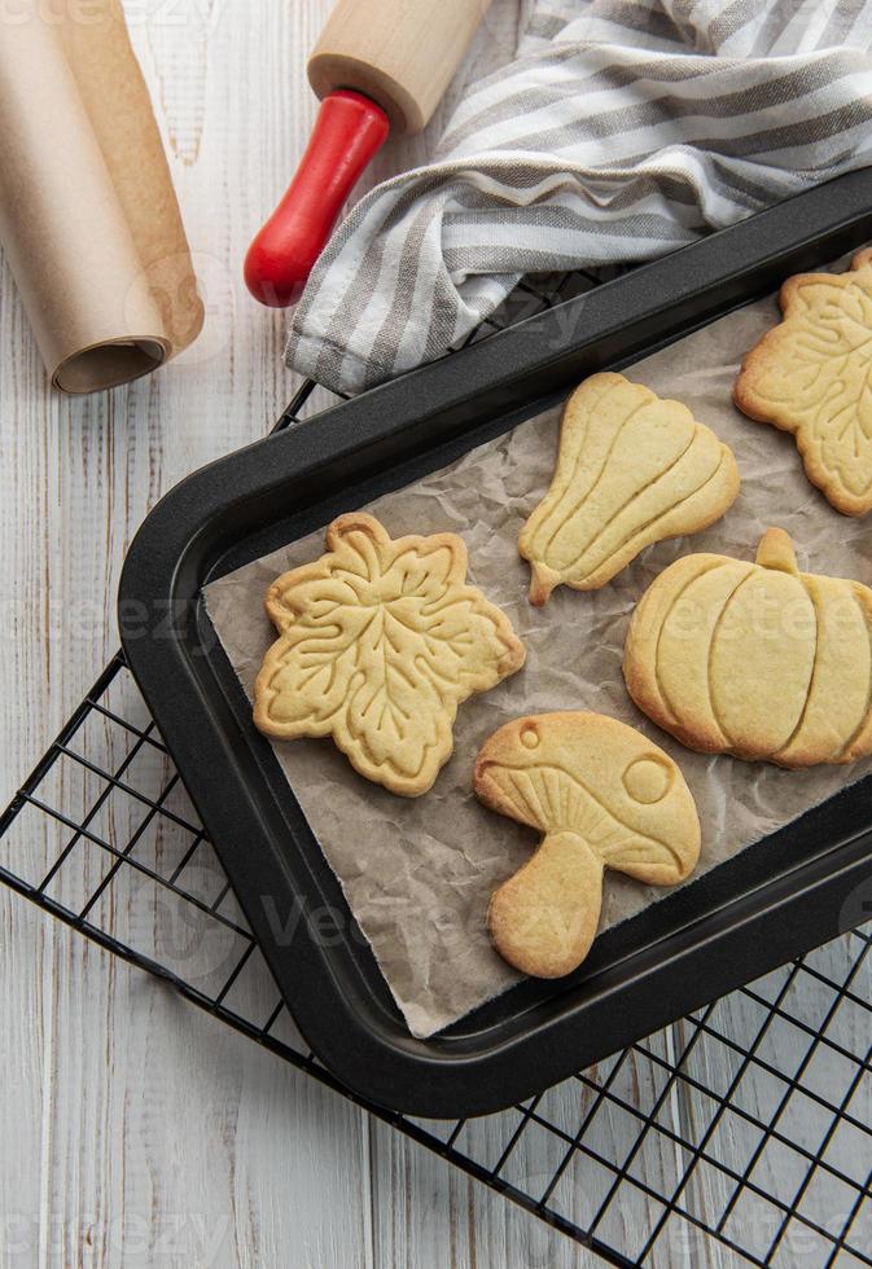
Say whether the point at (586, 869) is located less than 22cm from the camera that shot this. no
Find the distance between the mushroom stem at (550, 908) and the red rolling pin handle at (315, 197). about 23.9cm
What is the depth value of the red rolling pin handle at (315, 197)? about 56.9cm
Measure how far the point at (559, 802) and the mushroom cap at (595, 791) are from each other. about 1.2cm
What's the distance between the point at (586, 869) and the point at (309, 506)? about 14.4cm
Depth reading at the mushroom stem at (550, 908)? about 51.9cm
